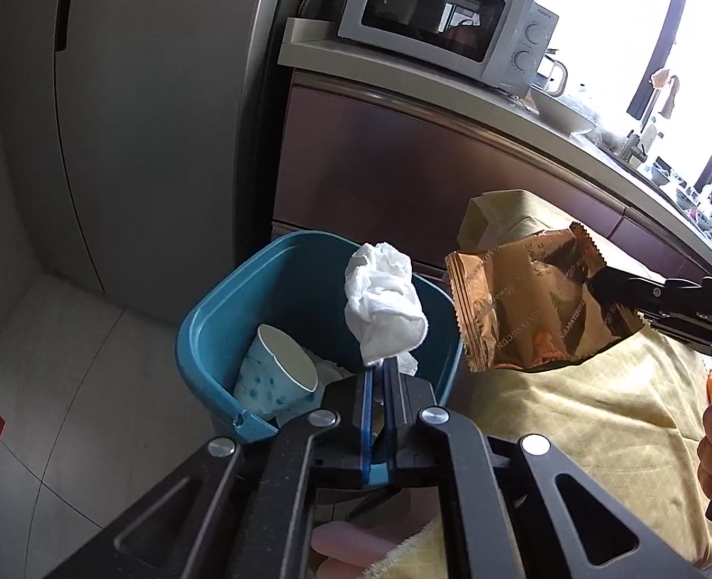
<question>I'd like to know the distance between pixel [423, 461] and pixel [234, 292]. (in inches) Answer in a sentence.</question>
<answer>Pixel [423, 461] and pixel [234, 292] are 8.6 in apart.</answer>
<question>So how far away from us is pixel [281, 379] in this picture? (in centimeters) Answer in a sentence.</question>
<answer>The z-distance from the camera to pixel [281, 379] is 28.6 cm.</answer>
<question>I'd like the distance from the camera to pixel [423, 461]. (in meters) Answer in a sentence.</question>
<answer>The distance between the lens and pixel [423, 461] is 0.068 m.</answer>
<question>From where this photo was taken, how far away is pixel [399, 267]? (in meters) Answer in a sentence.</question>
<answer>In this image, the depth of pixel [399, 267] is roughly 0.150 m.</answer>
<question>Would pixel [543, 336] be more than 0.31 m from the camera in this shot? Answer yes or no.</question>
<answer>no</answer>
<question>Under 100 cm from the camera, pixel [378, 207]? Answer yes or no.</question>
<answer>yes</answer>
